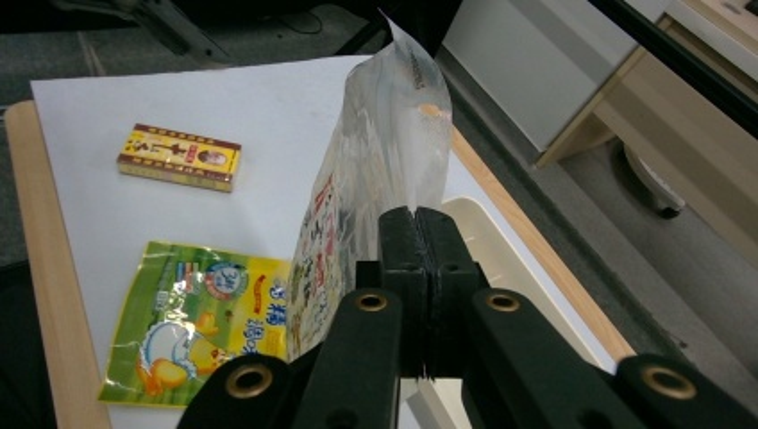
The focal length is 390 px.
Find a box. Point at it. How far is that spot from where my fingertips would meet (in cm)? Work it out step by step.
Where the fingertips would meet: pixel (408, 236), depth ≈ 11.2 cm
Box: pixel (167, 156), depth ≈ 43.4 cm
Forward = object depth - fingertip depth = 43.4 - 11.2 = 32.2 cm
Right of the fingertips ≈ -24.5 cm
Down from the fingertips ≈ -7.1 cm
Distance = √(forward² + right² + down²) = √(32.2² + (-24.5)² + (-7.1)²) = 41.1 cm
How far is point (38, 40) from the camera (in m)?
1.282
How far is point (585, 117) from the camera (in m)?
1.395
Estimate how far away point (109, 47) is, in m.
1.356
